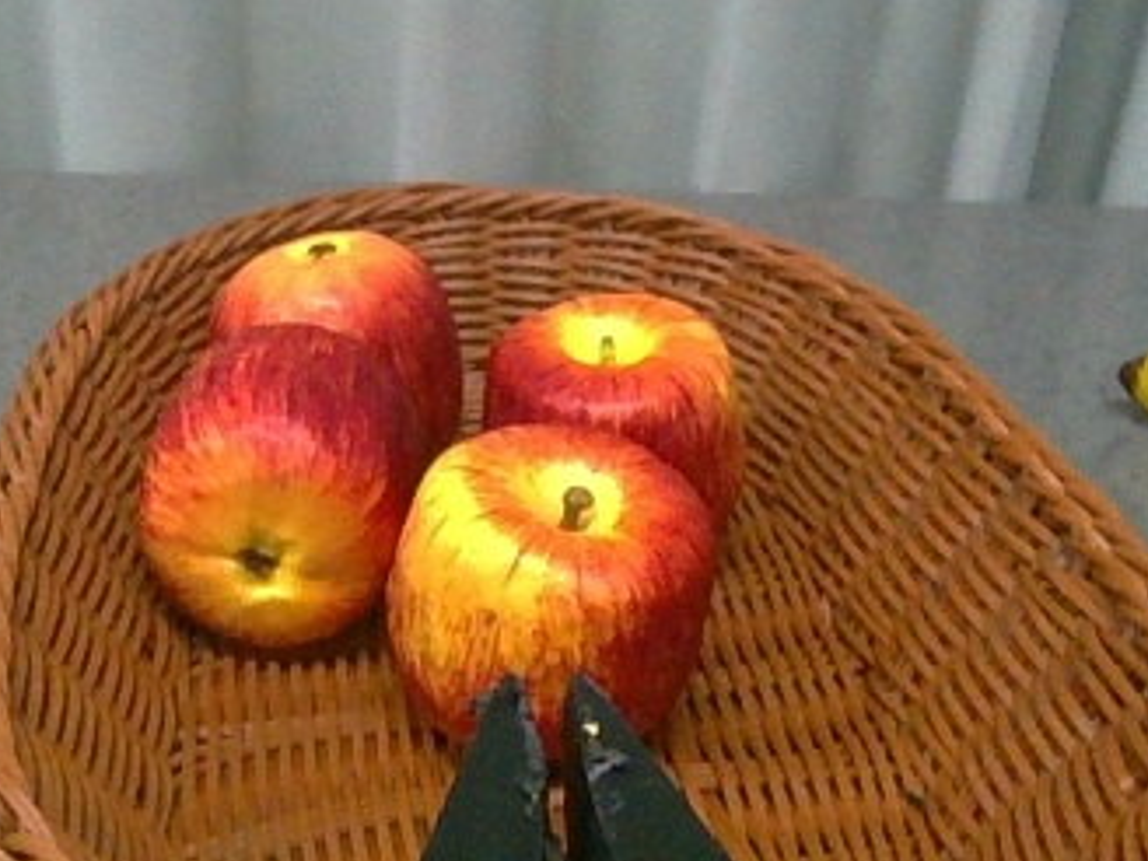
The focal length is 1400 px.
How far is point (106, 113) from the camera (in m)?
0.662
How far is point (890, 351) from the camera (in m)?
0.373
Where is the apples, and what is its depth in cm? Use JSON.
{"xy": [558, 561], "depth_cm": 27.2}
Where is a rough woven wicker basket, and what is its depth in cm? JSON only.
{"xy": [1128, 740], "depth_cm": 25.2}
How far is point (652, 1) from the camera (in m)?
0.651
